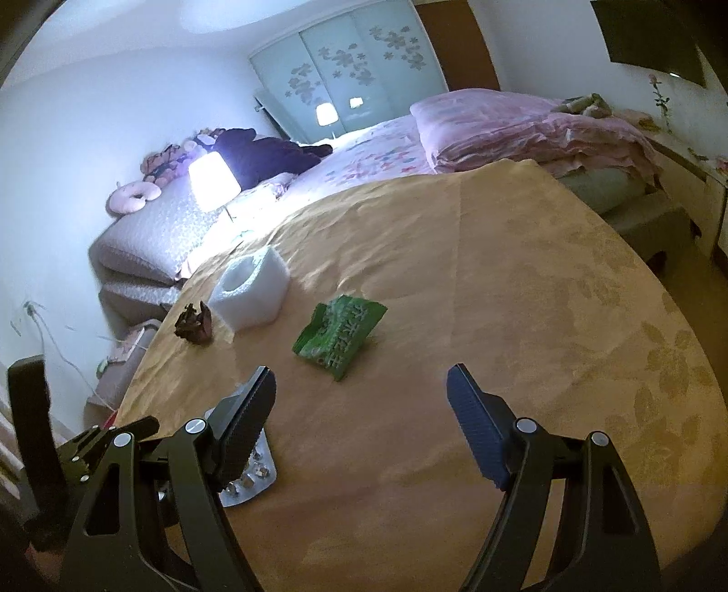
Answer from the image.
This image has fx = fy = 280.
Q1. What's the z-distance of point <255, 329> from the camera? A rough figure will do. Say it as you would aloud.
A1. ten inches

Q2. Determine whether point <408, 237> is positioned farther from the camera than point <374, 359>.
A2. yes

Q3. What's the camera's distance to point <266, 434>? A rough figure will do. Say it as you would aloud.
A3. seven inches

